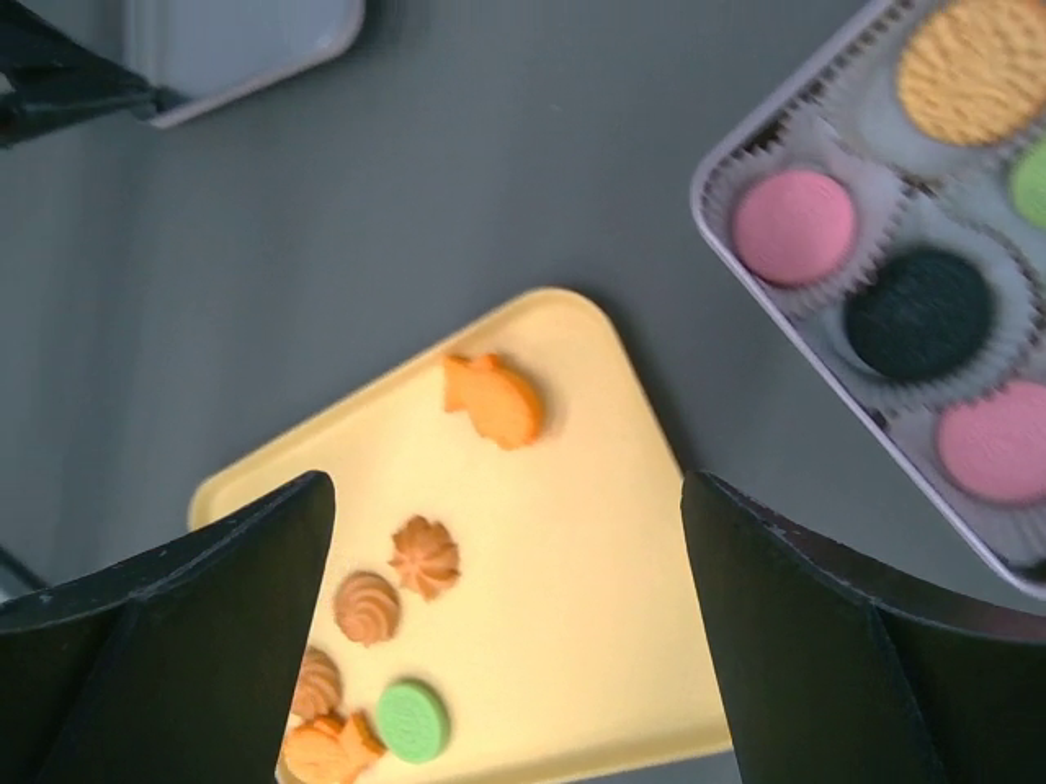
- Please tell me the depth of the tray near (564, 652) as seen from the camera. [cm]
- roughly 31.6 centimetres
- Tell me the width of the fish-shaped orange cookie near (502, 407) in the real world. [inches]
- roughly 1.3 inches
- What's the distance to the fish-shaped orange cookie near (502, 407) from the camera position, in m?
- roughly 0.305 metres
